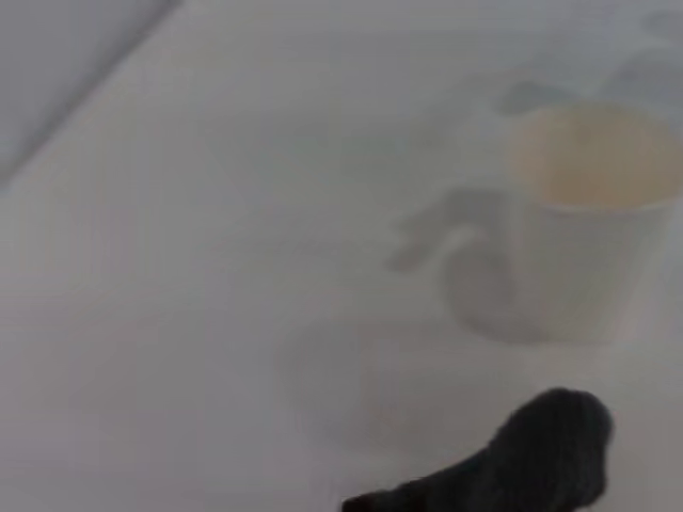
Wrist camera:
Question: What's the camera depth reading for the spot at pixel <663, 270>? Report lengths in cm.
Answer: 31.1 cm.

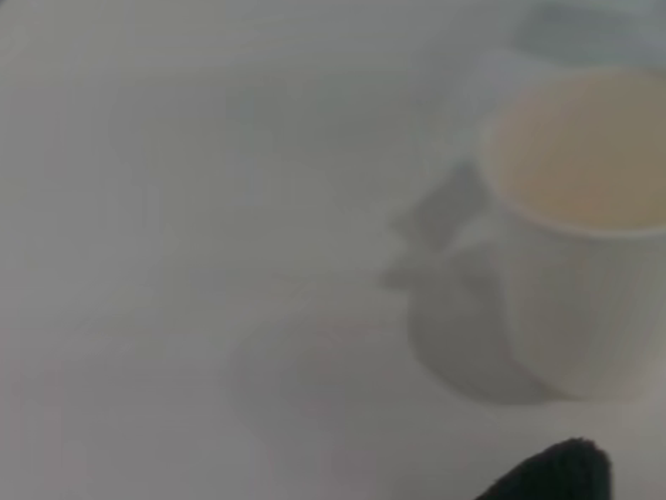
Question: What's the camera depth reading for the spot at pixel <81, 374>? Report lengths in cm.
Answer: 30.7 cm.

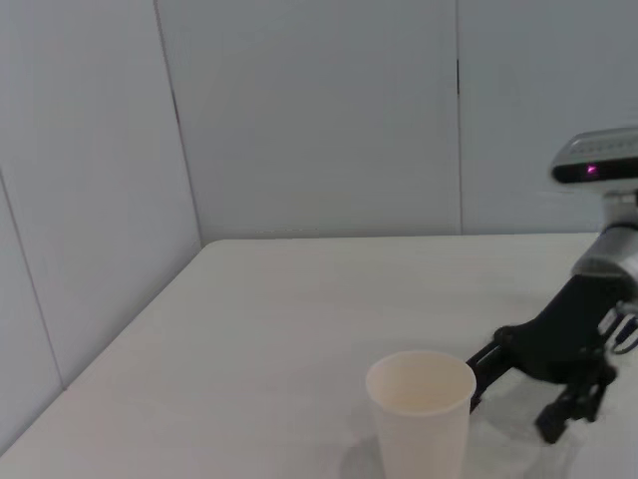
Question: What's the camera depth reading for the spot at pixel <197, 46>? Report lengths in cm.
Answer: 82.2 cm.

